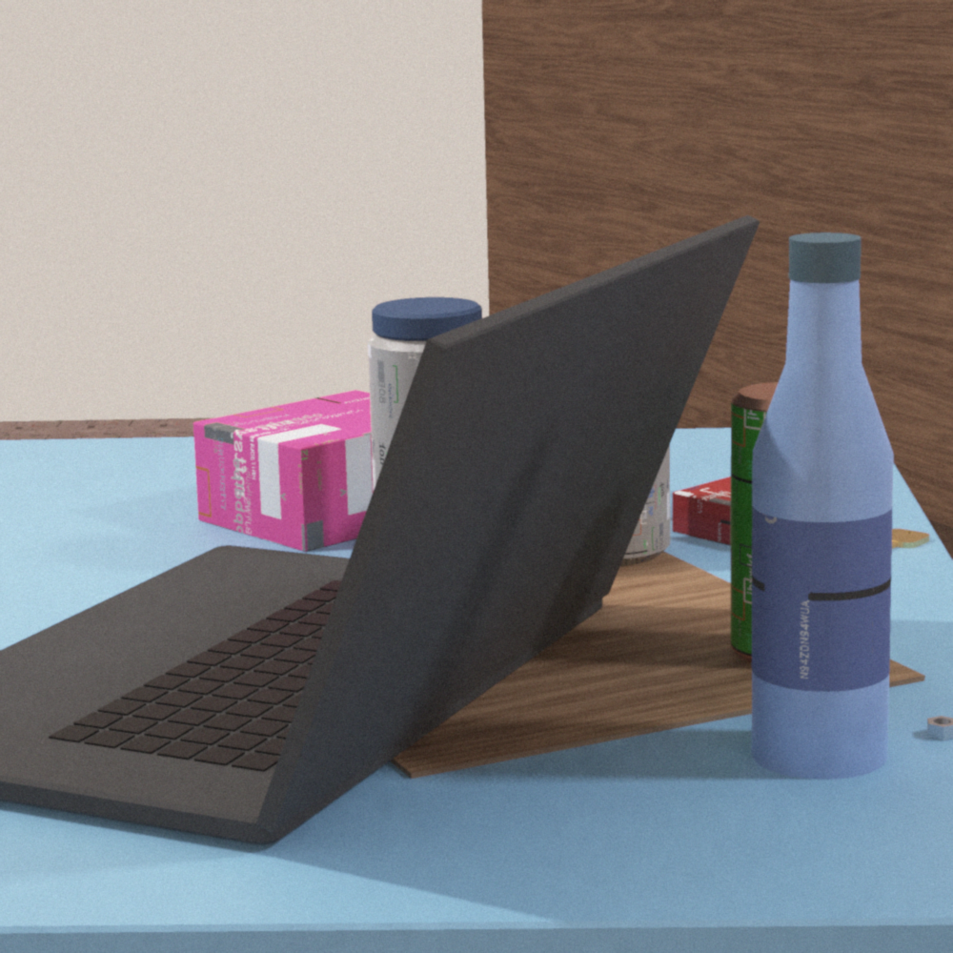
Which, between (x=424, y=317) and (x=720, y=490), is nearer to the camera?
(x=424, y=317)

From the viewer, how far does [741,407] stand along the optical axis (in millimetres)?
1122

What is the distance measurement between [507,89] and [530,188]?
27.2 cm

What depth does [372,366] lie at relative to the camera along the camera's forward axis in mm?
1296

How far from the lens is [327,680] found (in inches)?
35.81

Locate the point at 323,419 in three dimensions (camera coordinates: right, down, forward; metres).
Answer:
(-0.095, -0.035, 1.440)

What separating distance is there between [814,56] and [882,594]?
13.120 feet

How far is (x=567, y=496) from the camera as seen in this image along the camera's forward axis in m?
1.088

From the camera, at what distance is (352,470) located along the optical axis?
54.93 inches

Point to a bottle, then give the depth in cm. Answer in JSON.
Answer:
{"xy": [821, 536], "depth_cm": 98.0}

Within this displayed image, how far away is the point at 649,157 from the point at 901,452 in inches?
43.34

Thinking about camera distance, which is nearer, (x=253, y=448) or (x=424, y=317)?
(x=424, y=317)

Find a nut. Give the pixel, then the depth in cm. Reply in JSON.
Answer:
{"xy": [940, 728], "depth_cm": 104.7}

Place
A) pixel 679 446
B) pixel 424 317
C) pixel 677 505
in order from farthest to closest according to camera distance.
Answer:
pixel 679 446
pixel 677 505
pixel 424 317

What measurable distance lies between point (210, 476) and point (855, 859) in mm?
626

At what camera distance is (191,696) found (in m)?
1.085

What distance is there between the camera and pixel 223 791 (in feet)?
3.180

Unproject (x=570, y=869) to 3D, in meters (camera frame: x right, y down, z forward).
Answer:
(0.037, 0.155, 0.919)

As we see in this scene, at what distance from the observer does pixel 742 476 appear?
1.129 metres
